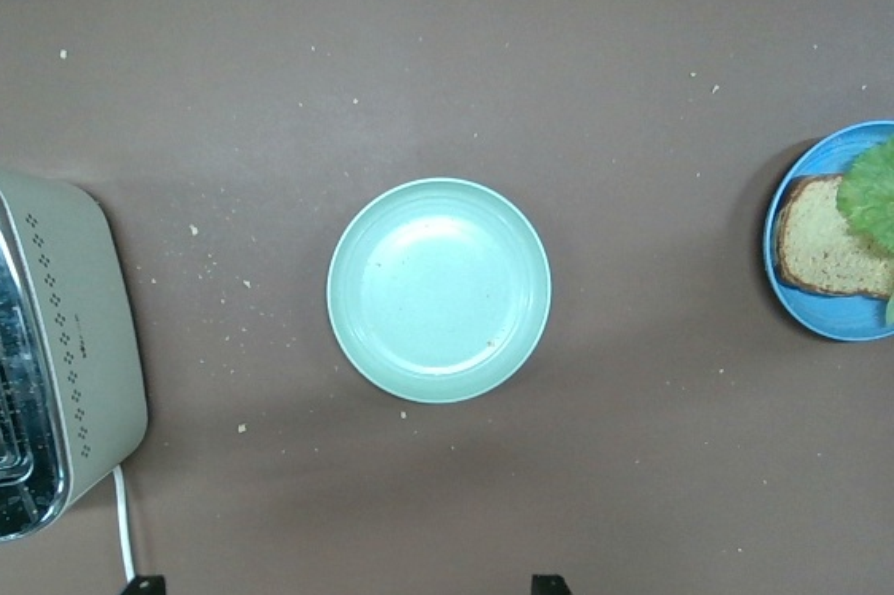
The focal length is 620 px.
For a 26 centimeters opening, is the mint plate narrow enough? Answer yes or no.
Answer:
Yes.
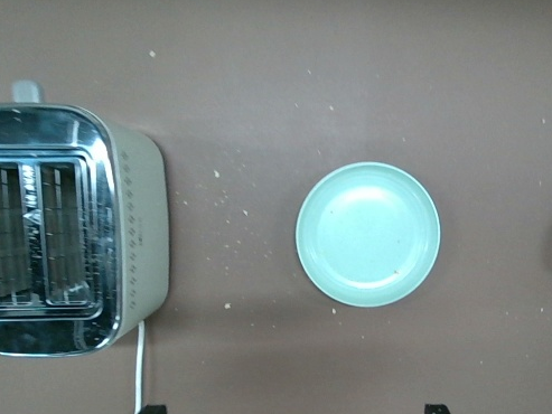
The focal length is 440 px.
For a 40 centimeters opening, is the mint-green plate narrow enough? Answer yes or no.
Answer:
Yes.
